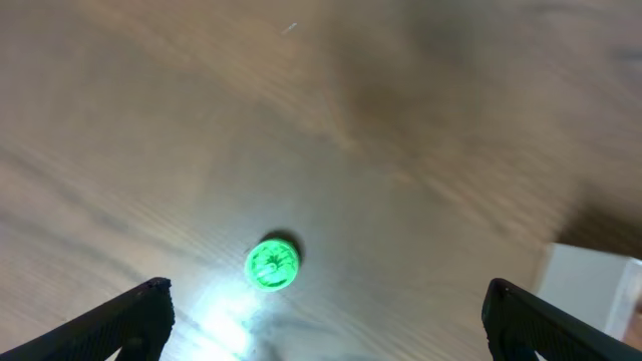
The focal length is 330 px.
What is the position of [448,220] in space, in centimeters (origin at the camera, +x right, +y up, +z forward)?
(14.0, -4.4, 36.3)

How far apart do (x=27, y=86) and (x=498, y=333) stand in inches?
19.22

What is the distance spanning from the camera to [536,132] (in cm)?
36.9

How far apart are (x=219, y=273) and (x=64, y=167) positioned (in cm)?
20.7

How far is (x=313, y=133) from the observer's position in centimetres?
36.4

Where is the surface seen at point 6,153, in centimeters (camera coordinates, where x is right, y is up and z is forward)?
(-35.0, 3.0, 35.6)

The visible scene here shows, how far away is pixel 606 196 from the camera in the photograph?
0.367 meters

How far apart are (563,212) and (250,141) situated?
0.362 m

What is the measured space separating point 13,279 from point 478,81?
560 millimetres

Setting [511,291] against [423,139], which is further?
[423,139]

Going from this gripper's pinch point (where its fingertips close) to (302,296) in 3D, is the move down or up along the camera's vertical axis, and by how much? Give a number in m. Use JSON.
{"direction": "down", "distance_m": 0.093}

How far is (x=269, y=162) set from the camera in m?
0.361

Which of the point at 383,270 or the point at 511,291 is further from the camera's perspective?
the point at 383,270

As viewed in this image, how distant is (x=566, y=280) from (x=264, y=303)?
1.025 feet

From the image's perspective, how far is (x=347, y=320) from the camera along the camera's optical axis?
0.356m

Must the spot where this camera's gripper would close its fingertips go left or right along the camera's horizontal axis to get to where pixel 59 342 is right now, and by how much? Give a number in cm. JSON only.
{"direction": "left", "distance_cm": 4.8}

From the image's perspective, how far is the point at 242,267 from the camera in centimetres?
35.6

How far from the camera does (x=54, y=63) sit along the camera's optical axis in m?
0.362

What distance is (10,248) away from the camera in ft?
1.155

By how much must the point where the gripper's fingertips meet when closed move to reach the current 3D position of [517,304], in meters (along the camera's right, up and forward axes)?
(0.051, 0.002, -0.012)

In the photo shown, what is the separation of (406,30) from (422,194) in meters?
0.188

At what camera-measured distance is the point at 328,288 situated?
35.7 centimetres

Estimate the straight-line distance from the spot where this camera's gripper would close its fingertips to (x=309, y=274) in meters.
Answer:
0.271

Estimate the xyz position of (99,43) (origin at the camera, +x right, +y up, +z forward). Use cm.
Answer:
(-25.3, 15.5, 36.4)
